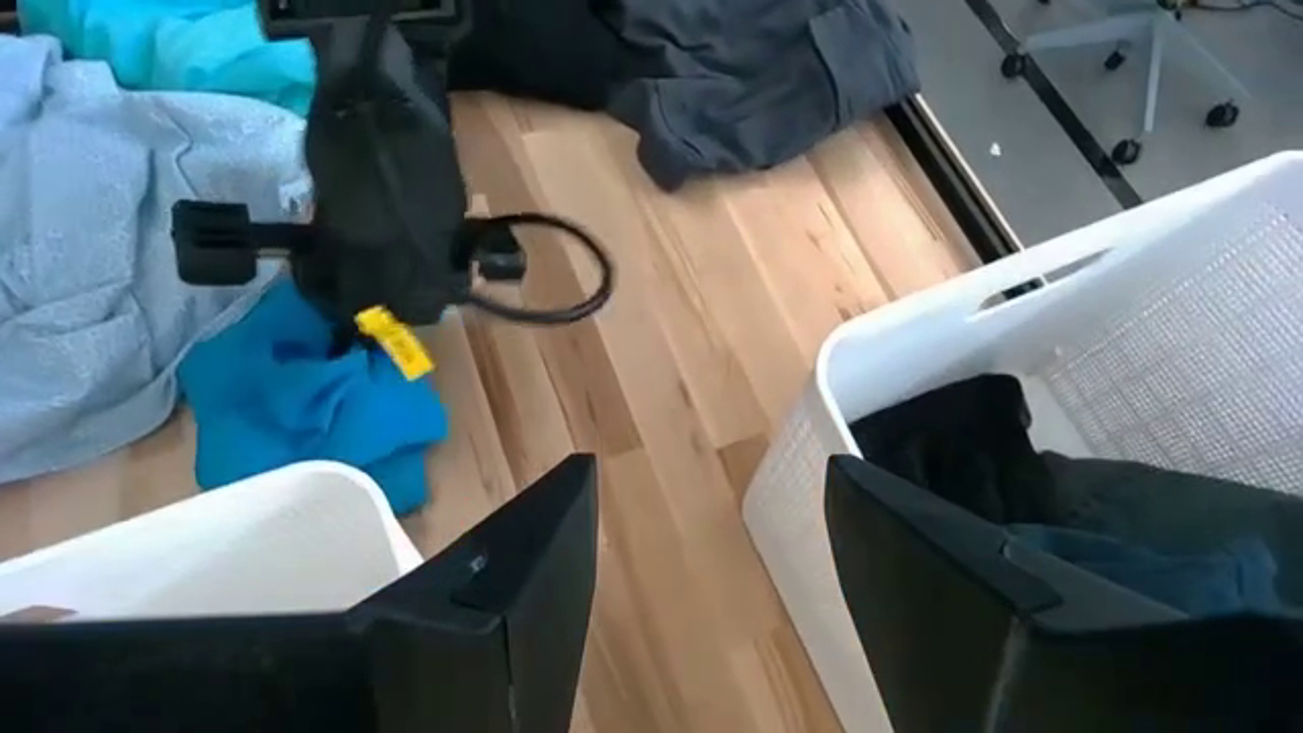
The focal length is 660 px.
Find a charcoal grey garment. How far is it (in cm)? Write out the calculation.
Location: (758, 72)
Edge pixels: (613, 94), (909, 94)
Apparent span = 909 - 613 = 296 px
Real span: about 23.9 cm
Depth = focal length * real span / apparent span = 660 * 23.9 / 296 = 53.3 cm
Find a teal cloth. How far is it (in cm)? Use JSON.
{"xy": [178, 43], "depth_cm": 43.3}
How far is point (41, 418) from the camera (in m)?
0.373
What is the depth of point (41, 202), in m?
0.367
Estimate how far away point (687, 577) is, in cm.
41.9
